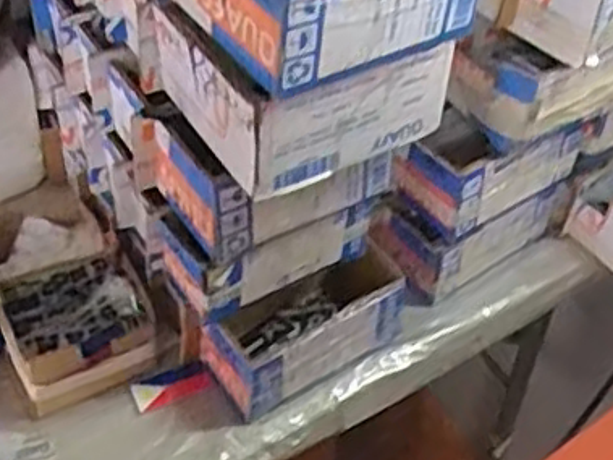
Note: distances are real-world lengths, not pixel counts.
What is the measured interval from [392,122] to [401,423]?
40.37 inches

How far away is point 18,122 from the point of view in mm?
819

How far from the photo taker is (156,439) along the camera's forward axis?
0.731m

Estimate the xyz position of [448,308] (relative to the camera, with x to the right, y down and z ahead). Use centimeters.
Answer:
(13.3, 7.3, 84.3)

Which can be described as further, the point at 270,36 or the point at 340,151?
the point at 340,151

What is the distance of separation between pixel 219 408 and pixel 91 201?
0.226 m

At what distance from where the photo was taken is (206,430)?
737mm

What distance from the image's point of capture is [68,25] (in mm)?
714

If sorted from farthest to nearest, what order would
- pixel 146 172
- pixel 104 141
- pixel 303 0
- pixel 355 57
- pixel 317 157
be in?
1. pixel 104 141
2. pixel 146 172
3. pixel 317 157
4. pixel 355 57
5. pixel 303 0

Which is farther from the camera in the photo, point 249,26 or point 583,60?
point 583,60

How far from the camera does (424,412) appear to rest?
153.0 centimetres

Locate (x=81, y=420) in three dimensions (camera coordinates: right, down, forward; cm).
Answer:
(-18.0, 15.2, 74.7)

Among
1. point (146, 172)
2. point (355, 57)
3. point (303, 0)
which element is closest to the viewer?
point (303, 0)

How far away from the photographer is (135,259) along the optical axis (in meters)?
0.795

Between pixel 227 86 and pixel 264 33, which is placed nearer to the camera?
pixel 264 33

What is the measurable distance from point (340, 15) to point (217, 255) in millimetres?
209

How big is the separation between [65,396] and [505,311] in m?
0.395

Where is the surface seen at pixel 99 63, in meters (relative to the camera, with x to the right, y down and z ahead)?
(-0.155, -0.125, 0.682)

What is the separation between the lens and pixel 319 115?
1.806 ft

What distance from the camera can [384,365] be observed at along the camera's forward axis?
2.589ft

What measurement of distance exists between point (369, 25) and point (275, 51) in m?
0.061

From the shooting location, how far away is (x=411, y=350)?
80.2 centimetres

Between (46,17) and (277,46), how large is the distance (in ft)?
1.237
